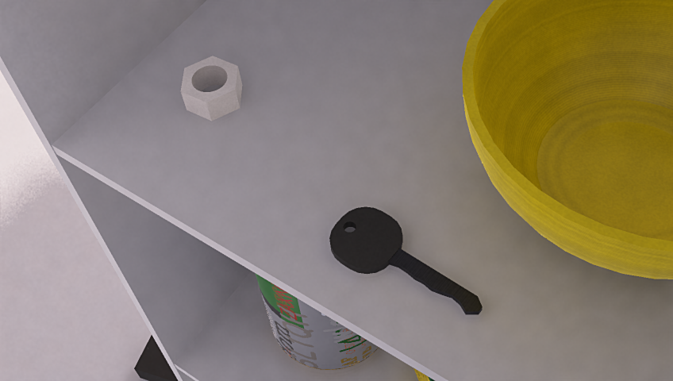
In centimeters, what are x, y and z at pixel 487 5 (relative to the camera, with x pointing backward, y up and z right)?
(-32.1, 7.1, 5.8)

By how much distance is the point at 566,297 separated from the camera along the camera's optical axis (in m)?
0.247

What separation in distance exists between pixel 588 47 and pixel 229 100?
0.123 meters

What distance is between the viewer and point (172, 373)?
63.6 centimetres

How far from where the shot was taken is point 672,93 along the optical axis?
27.8cm

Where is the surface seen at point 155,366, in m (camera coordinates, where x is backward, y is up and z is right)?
(-0.641, -0.134, -0.138)

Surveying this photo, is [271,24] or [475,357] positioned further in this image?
[271,24]

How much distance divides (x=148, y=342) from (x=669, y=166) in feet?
1.567

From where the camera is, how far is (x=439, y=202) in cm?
27.0

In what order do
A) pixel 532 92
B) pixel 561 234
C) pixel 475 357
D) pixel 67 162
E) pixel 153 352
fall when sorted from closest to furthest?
1. pixel 561 234
2. pixel 475 357
3. pixel 532 92
4. pixel 67 162
5. pixel 153 352

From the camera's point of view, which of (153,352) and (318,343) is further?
(153,352)

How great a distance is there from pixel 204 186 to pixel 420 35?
100 millimetres

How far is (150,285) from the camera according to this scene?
394mm

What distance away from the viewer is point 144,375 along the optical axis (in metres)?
0.645

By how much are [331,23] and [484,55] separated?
86 mm

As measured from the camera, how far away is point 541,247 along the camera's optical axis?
258mm

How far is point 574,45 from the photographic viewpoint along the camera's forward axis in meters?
0.278
